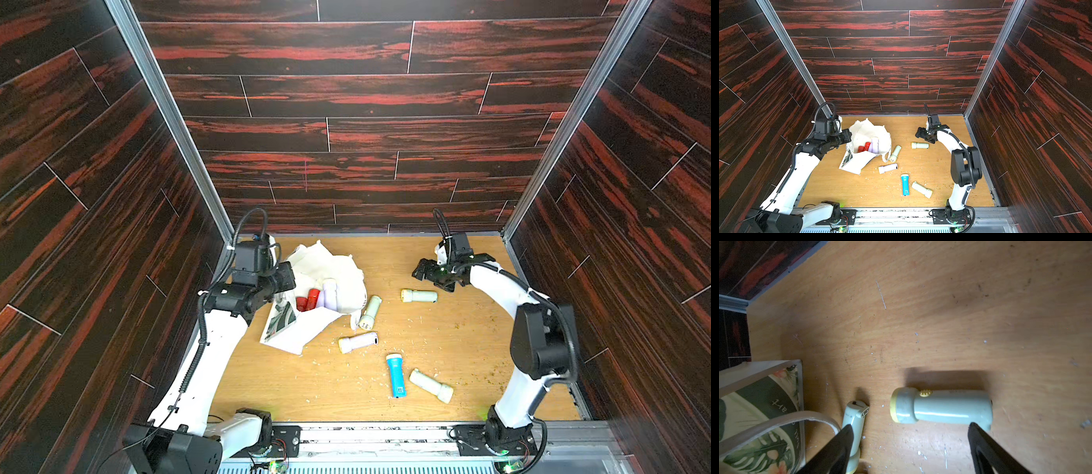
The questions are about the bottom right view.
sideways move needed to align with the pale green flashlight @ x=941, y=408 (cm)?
right: 3.5 centimeters
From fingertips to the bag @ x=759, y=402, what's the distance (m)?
0.295 meters
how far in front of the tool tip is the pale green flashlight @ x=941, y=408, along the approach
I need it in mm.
48 millimeters
